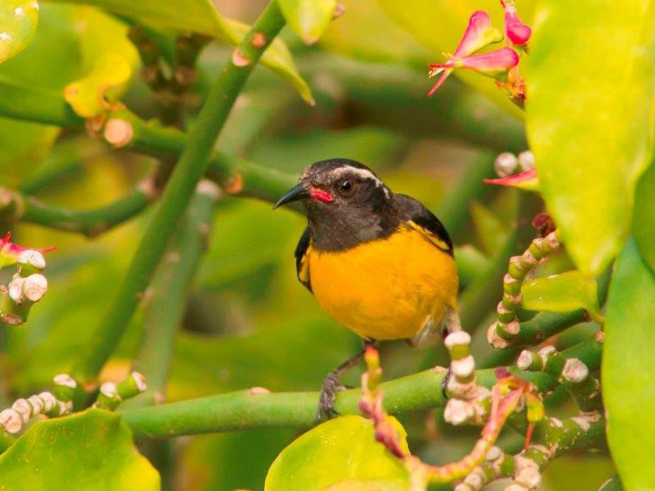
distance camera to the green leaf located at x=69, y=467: 49cm
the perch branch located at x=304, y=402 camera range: 50cm
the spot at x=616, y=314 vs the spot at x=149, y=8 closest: The spot at x=616, y=314
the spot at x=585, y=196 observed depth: 40cm
